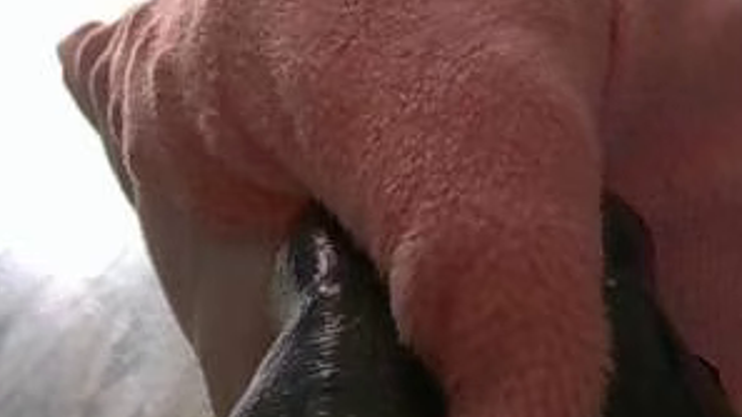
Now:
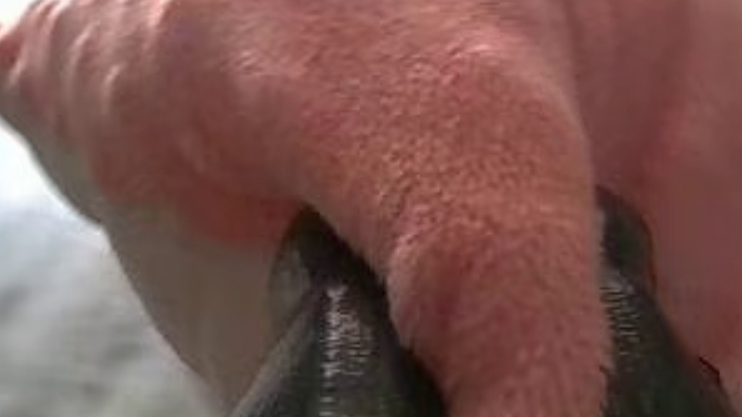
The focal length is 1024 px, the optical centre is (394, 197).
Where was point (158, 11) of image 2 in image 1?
moved
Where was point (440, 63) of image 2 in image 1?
moved
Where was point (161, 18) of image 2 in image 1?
moved
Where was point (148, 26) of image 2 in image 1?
moved
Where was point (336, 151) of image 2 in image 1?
moved
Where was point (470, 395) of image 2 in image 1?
on the gripper
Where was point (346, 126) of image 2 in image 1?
moved
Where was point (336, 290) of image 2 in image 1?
on the gripper
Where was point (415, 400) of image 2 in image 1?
on the gripper
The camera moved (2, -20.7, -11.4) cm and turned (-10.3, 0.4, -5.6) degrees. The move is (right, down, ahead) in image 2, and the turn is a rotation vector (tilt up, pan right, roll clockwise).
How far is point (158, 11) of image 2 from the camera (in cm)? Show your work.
Same point in image 1: it moved, so can't triangulate
Estimated depth ≈ 10.5 cm
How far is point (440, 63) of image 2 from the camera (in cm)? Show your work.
Same point in image 1: it moved, so can't triangulate
Estimated depth ≈ 7.7 cm
